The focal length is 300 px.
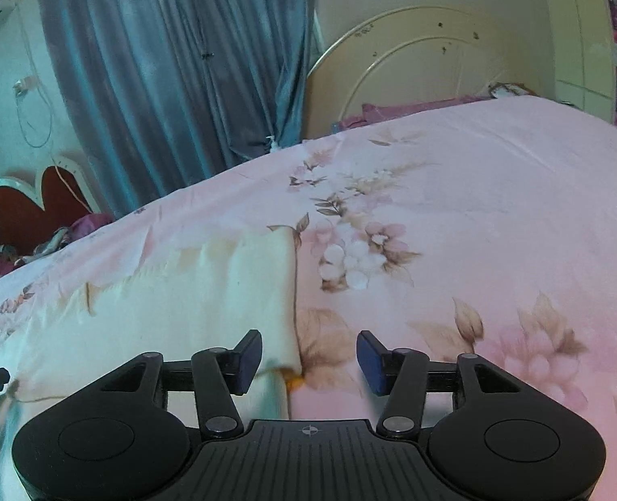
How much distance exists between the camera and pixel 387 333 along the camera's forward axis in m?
0.192

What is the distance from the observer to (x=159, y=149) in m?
1.352

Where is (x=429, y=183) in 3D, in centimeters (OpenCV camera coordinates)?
(13.9, -7.8, 32.2)

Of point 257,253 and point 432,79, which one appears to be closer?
point 257,253

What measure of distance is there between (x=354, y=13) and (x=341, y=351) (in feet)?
5.417

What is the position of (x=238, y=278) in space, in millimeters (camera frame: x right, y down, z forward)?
(-63, 26, 268)

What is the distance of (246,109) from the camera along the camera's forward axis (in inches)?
53.70

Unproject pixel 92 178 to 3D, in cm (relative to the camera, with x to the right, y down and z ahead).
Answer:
(-120.9, -42.2, 134.2)

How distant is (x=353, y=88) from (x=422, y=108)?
39.2cm

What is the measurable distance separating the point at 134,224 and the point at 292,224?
0.287 metres

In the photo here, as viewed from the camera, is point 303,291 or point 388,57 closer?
point 303,291

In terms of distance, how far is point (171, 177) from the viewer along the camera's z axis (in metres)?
1.452

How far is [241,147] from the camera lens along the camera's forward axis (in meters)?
1.437

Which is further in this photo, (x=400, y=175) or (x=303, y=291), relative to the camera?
(x=400, y=175)

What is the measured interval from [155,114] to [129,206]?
0.532m

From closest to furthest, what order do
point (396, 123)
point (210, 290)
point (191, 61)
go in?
point (210, 290) → point (396, 123) → point (191, 61)

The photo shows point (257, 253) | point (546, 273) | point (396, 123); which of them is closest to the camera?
point (546, 273)

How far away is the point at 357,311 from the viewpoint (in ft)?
0.705

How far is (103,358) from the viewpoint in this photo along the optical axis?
22.2 cm

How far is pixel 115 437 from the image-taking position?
43 millimetres

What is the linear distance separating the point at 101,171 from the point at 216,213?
4.649ft

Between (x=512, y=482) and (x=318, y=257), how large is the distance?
24.9cm

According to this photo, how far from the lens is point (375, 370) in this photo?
104mm
